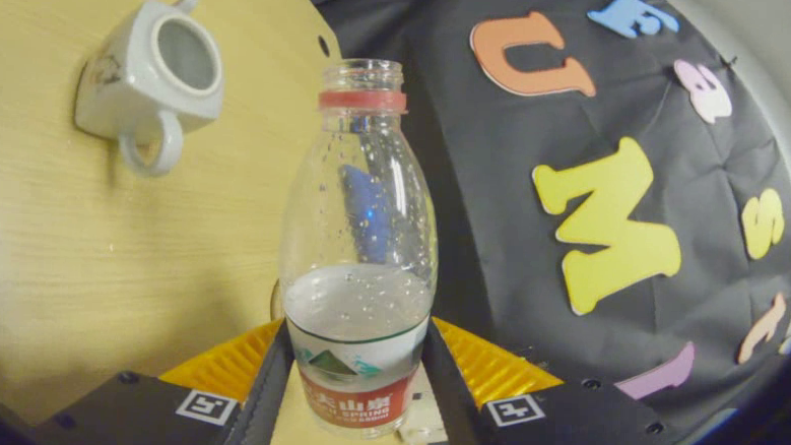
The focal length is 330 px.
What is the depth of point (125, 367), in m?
0.101
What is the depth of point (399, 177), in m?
0.105
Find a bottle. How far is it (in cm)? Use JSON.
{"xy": [357, 242], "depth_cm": 9.8}
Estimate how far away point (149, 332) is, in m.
0.126
